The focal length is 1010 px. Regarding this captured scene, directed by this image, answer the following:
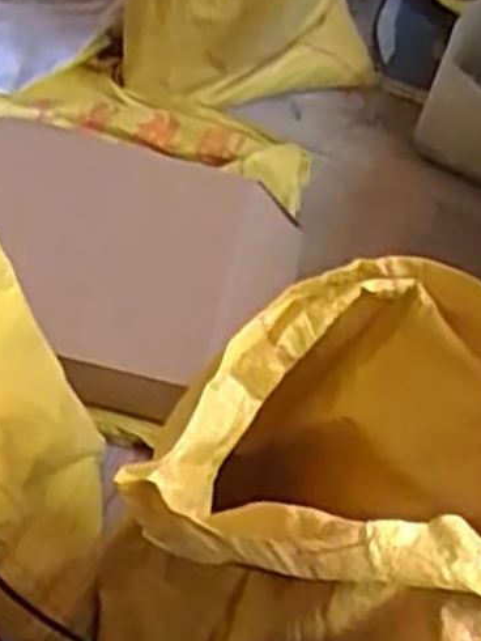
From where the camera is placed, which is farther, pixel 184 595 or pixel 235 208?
pixel 235 208

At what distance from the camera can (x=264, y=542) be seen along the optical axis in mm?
436

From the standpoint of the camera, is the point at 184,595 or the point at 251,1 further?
the point at 251,1

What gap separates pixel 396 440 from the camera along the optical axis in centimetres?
60.2

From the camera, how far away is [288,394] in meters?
0.684

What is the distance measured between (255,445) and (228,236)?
450mm

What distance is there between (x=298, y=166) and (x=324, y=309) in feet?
1.857

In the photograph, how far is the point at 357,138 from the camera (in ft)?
4.264

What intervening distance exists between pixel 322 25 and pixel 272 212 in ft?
1.033

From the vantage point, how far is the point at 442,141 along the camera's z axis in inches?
47.91

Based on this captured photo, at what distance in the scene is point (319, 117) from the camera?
1309 millimetres

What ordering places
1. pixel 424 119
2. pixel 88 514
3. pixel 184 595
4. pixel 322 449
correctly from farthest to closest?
pixel 424 119, pixel 88 514, pixel 184 595, pixel 322 449

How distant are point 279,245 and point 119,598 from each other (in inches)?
17.46

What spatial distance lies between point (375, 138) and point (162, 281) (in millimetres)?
350

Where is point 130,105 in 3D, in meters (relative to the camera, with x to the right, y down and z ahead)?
(-0.135, -0.263, 1.248)

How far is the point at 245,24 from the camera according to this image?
114.0 cm

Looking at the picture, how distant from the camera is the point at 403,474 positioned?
1.988 ft

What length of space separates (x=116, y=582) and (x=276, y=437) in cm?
21.2

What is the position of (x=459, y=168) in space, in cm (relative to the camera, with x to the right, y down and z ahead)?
(26.5, -18.4, 121.9)

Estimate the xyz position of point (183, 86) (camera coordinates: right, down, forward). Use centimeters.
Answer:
(-6.9, -28.7, 125.0)

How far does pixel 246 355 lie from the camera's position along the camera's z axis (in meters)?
0.623

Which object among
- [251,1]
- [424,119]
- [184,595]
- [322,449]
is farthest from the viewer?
[424,119]

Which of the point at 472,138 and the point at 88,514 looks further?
the point at 472,138
